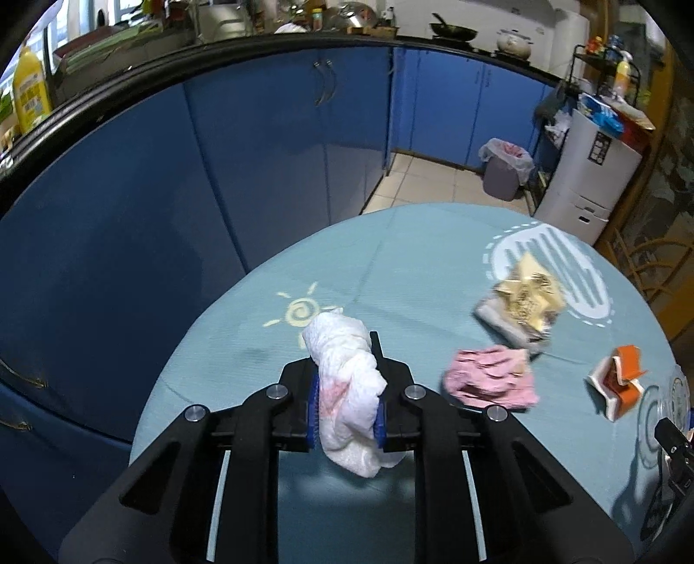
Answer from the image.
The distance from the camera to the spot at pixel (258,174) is 41.7 centimeters.
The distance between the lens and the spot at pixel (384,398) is 7.7 centimeters.
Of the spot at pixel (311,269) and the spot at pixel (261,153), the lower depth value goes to the spot at pixel (311,269).
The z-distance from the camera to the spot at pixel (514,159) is 109.9 centimeters.
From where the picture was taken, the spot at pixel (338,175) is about 77.1 centimeters away.
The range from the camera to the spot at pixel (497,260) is 20.7 centimeters.
